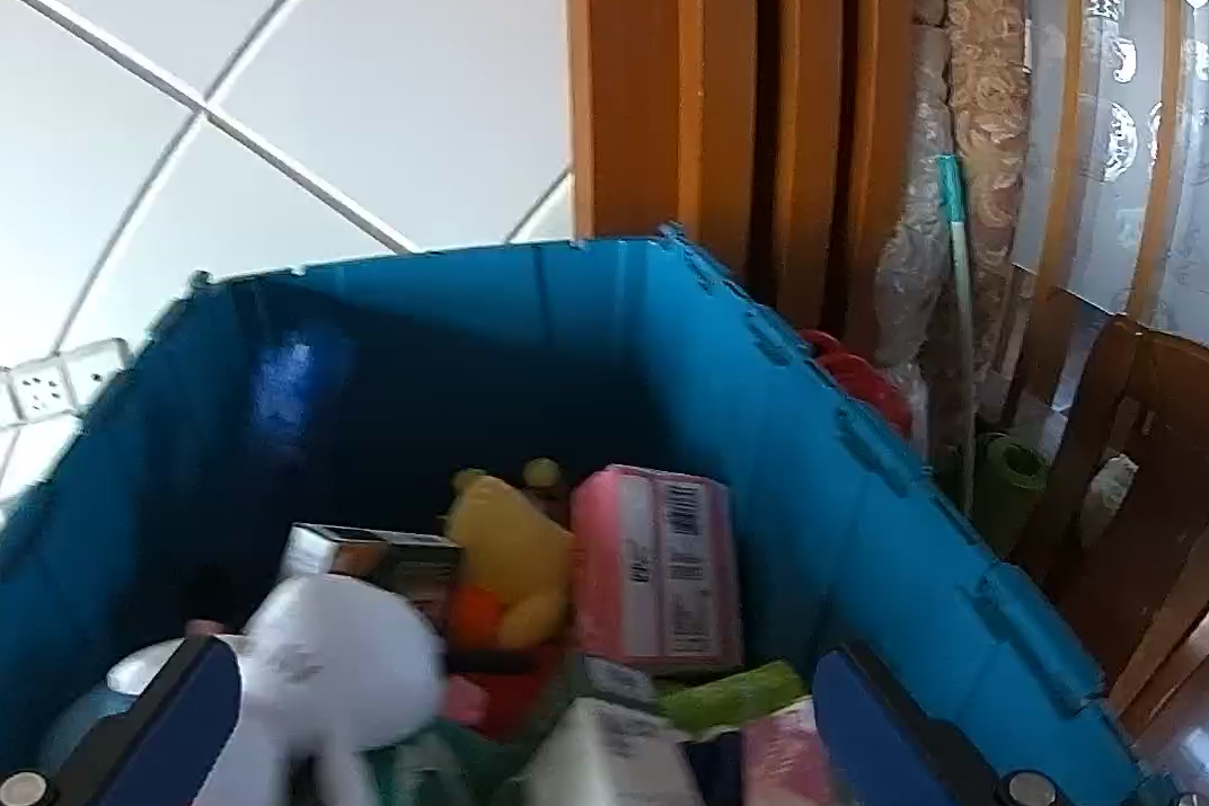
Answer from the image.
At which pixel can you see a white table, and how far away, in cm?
no white table in this image
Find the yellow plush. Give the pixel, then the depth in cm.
column 511, row 561, 41.3cm
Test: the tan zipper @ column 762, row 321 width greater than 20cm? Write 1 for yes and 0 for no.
not in the image
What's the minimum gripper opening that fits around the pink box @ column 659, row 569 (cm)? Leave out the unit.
9.7
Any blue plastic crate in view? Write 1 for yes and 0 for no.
1
